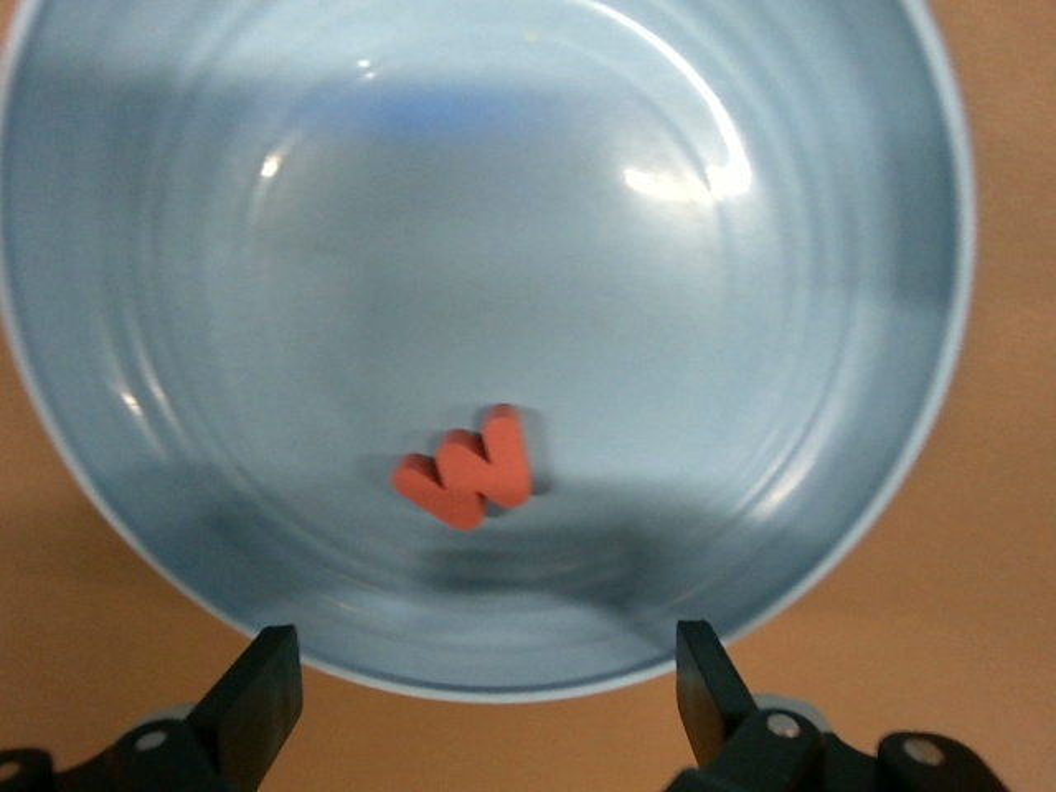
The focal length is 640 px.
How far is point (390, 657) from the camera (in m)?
0.169
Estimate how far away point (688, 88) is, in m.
0.132
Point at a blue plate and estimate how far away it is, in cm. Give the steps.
Pixel: (497, 198)
Edge pixels: (14, 351), (957, 351)
Span in pixels = 957 - 14 = 943 px
True span ≈ 19.5 cm
Distance = focal length × true span / span in pixels = 640 × 19.5 / 943 = 13.2 cm
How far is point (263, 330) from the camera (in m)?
0.154
